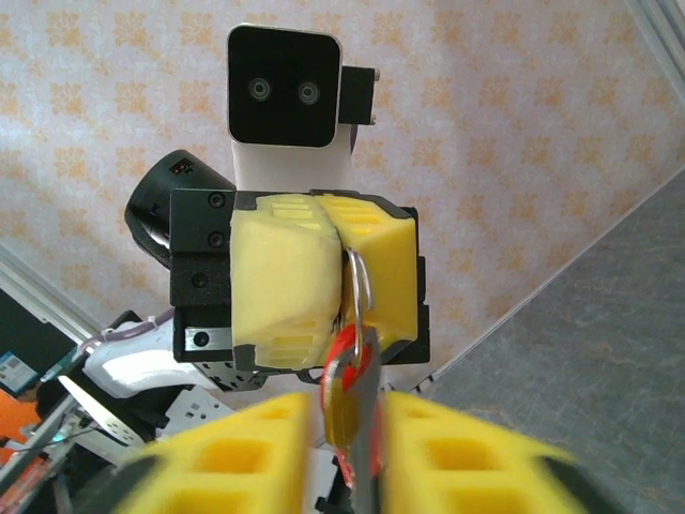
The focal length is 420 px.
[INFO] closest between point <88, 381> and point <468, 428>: point <468, 428>
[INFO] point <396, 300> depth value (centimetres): 10.1
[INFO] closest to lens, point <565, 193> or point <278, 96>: point <278, 96>
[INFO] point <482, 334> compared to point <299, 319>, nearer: point <299, 319>
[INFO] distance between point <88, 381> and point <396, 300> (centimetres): 41.6
